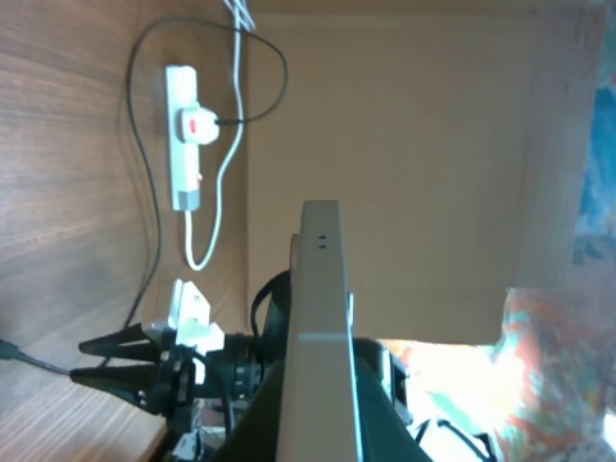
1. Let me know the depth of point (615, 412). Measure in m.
2.50 meters
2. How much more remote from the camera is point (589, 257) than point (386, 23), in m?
1.46 meters
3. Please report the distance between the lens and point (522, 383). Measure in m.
2.58 meters
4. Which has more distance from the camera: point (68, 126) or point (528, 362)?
point (528, 362)
